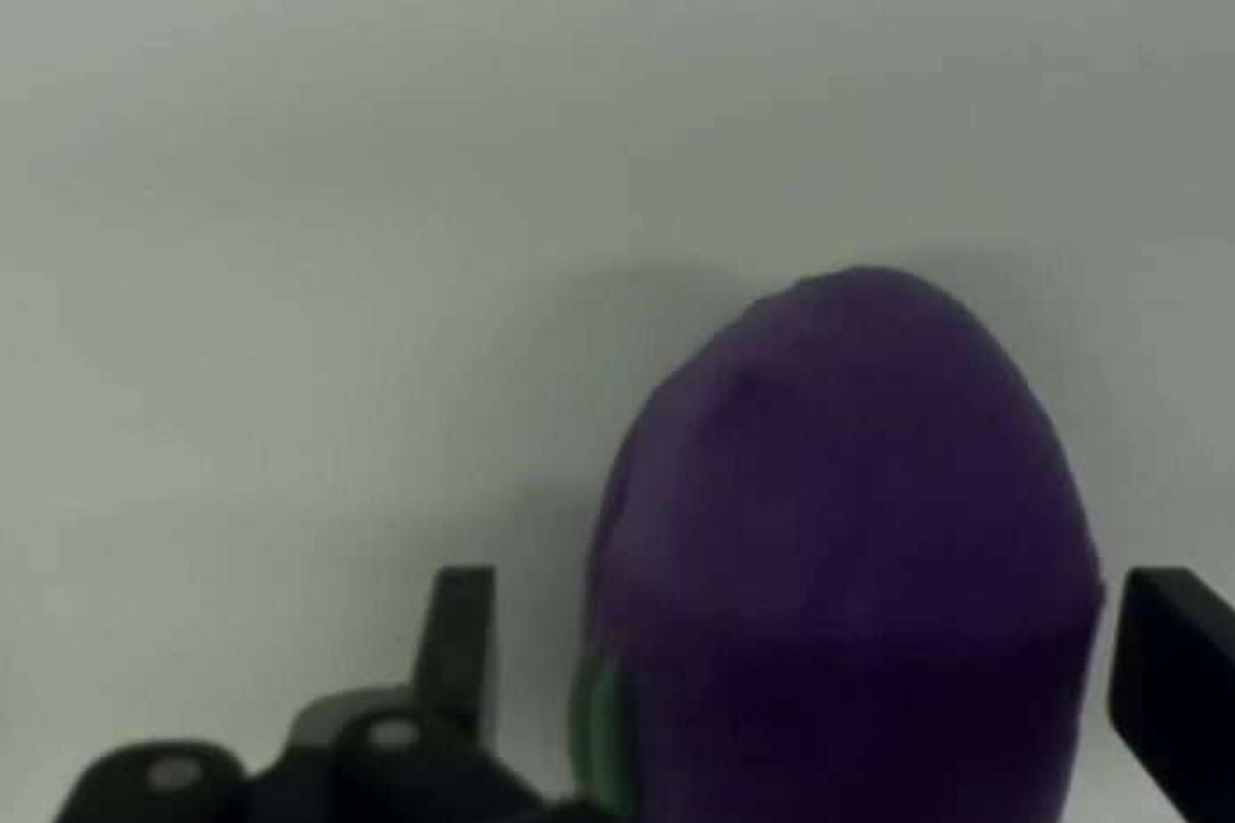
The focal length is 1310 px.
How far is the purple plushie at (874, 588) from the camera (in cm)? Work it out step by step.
Physical size ~ 6.1 cm
Endpoints: (588, 588), (1102, 588)
Size in the image = 1102 - 588 = 514 px
Depth = focal length * physical size / size in the image = 1310 * 6.1 / 514 = 15.5 cm
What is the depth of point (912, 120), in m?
0.21
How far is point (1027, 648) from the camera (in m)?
0.14
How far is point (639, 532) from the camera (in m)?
0.16
